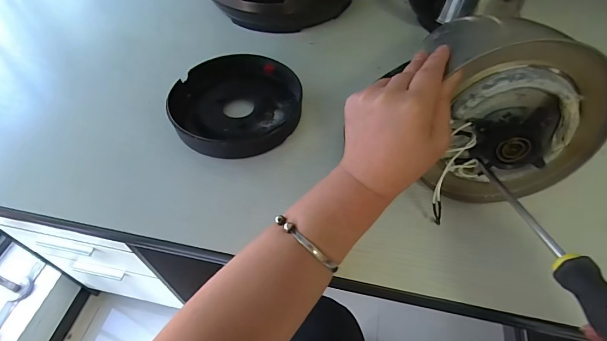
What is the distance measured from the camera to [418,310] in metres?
0.985

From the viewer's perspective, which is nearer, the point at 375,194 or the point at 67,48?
the point at 375,194

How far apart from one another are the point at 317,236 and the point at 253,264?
5.3cm

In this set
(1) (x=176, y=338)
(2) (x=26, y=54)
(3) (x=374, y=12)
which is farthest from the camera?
(2) (x=26, y=54)

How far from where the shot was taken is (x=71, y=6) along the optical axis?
840mm

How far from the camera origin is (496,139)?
0.275 metres

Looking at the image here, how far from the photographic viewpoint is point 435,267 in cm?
30.5

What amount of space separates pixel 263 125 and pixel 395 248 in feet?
0.657

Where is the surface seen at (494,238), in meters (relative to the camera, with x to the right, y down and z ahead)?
(0.167, 0.059, 0.305)

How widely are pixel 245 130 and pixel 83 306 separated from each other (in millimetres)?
948

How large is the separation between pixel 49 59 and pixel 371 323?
1081mm

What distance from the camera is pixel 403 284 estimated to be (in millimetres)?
301

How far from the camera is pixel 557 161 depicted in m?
0.309

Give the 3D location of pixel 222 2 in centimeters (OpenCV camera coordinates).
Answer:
(-11.9, -24.7, 51.3)

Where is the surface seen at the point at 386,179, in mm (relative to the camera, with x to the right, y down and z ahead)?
(61, 7, 257)

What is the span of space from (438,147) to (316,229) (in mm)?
107

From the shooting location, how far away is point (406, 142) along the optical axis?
0.792 ft

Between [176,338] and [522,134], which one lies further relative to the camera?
[522,134]

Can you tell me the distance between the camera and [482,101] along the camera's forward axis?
271 mm

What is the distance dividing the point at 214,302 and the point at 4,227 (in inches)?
28.52

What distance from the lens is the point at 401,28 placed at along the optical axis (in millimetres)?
556

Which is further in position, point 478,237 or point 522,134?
point 478,237

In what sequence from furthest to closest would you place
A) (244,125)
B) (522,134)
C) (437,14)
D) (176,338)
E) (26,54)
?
(26,54)
(437,14)
(244,125)
(522,134)
(176,338)
